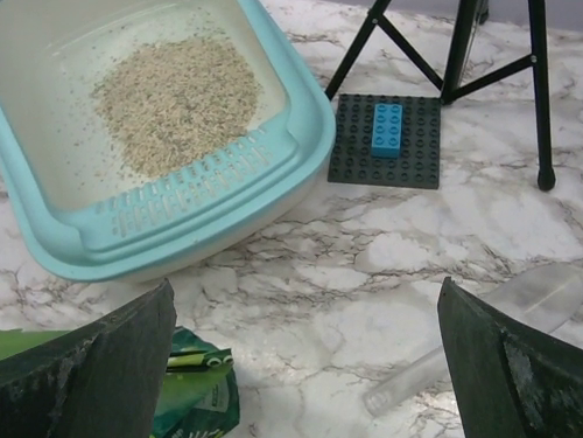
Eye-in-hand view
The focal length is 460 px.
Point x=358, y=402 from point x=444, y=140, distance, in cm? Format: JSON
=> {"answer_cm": 32.0}
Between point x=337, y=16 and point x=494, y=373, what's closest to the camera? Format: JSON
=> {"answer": "point x=494, y=373"}
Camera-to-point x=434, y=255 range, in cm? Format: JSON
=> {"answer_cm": 48.3}
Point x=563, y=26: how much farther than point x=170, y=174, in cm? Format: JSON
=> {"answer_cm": 14.8}
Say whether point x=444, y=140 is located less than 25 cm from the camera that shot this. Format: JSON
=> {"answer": false}
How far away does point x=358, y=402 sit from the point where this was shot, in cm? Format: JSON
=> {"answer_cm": 42.7}
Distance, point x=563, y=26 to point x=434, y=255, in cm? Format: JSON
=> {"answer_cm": 39.3}
